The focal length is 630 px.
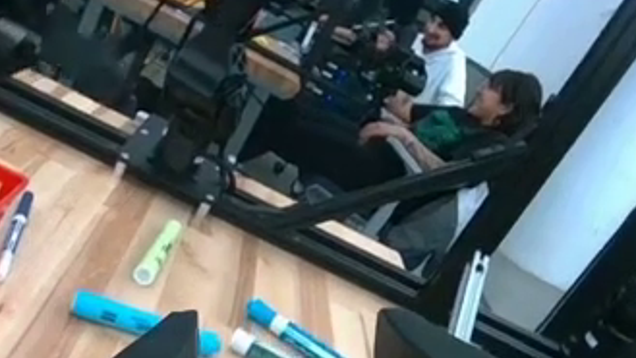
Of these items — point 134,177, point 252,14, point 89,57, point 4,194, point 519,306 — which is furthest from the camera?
point 519,306

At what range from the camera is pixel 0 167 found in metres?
0.458

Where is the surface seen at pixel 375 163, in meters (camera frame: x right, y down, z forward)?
(0.209, -0.054, 2.413)

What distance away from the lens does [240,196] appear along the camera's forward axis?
0.784 meters

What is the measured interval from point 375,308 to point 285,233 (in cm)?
13.9

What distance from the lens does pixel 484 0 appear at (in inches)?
153.40

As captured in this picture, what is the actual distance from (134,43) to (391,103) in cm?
104.4

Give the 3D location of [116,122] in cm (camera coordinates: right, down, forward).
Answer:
(-26.6, -7.4, 80.8)

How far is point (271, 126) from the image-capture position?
251.0 cm

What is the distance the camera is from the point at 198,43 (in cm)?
66.9

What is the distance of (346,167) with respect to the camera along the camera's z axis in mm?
2455

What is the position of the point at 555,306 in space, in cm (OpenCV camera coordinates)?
(115.7, 63.3, 320.2)

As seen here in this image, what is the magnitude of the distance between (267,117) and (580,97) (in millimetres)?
1862

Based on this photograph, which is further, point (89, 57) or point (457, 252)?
point (457, 252)

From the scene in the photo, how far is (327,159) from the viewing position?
8.102 ft

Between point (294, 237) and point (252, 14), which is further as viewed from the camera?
point (294, 237)

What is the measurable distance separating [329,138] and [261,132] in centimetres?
28.1

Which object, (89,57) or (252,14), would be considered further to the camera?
(252,14)

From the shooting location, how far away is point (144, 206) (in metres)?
0.660

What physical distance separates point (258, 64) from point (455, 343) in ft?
6.741

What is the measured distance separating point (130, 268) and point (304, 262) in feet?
0.848

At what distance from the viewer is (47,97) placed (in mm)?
737

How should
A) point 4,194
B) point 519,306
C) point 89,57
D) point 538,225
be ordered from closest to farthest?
1. point 89,57
2. point 4,194
3. point 519,306
4. point 538,225
